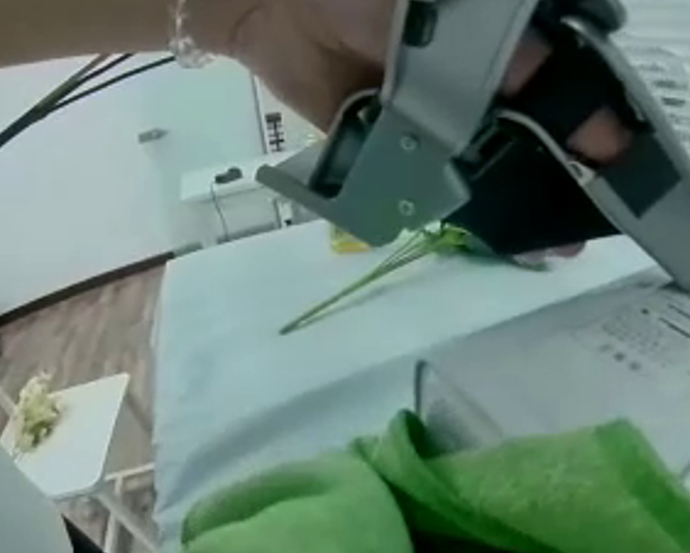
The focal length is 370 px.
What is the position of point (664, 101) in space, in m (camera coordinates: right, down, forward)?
(0.814, -0.512, 0.763)

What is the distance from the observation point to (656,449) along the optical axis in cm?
5.9

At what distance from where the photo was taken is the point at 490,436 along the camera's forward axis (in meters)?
0.079

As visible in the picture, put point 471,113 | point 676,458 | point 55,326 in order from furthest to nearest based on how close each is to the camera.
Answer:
point 55,326 → point 471,113 → point 676,458

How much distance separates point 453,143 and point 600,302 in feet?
0.260

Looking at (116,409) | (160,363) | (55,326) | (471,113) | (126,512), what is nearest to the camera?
(471,113)

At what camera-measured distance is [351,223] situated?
13.7 centimetres

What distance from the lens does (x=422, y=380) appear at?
4.31 inches

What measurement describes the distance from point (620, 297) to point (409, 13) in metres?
0.116

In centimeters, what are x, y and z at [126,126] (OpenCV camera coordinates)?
(-163.6, -117.1, 262.1)

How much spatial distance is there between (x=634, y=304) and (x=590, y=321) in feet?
0.079

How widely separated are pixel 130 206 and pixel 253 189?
6.427 ft

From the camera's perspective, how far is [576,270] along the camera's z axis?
1.063 ft

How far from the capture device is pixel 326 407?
0.199 metres

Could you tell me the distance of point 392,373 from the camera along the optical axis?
219 millimetres

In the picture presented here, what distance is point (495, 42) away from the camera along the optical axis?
0.258 feet

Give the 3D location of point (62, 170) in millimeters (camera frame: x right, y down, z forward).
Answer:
(-2172, -897, 2582)

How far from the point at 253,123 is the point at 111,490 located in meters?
2.803

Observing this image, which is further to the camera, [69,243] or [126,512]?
[69,243]

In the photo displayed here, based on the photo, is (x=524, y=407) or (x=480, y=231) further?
(x=480, y=231)

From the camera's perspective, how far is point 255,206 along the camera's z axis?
1488 mm

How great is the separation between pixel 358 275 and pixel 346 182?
0.239 meters
